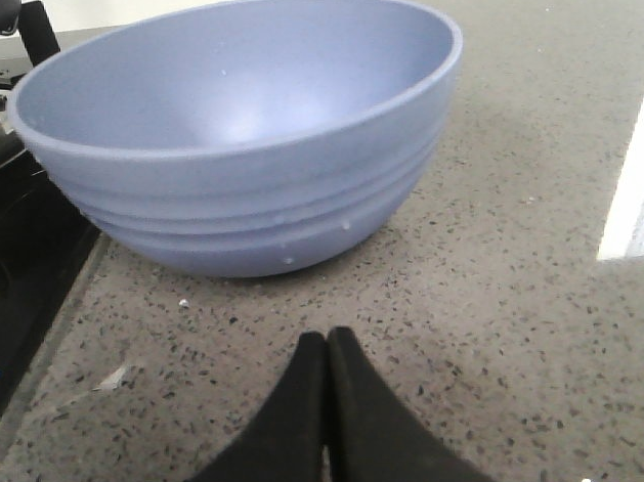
Query: The point at x=499, y=397 and the light blue bowl @ x=254, y=149: which is further from the camera? Answer in a sentence.
Result: Measured from the camera, the farther of the point at x=499, y=397 and the light blue bowl @ x=254, y=149 is the point at x=499, y=397.
Query: Find the depth of the point at x=535, y=310. Answer in a sentence.
Result: The camera sees the point at x=535, y=310 at a depth of 16.6 centimeters.
Query: The point at x=492, y=389 is how far from the camera? Answer in a sentence.
Result: The estimated depth of the point at x=492, y=389 from the camera is 14.5 centimeters.
Query: Tell me the distance between the light blue bowl @ x=254, y=149 and the point at x=214, y=182. Answer in a sentence.
Result: The light blue bowl @ x=254, y=149 and the point at x=214, y=182 sit about 1.4 centimeters from each other.
Query: How far away from the viewer does the point at x=362, y=425 sit? Answer in a sentence.
Result: In camera coordinates, the point at x=362, y=425 has a depth of 7.6 centimeters.
Query: How far away from the viewer does the point at x=214, y=182 sit? Answer in a sentence.
Result: In this image, the depth of the point at x=214, y=182 is roughly 12.2 centimeters.
Query: What is the direct line distance between the point at x=492, y=389 and the point at x=499, y=397? Answer in a sentence.
Result: The Euclidean distance from the point at x=492, y=389 to the point at x=499, y=397 measures 0.3 centimeters.
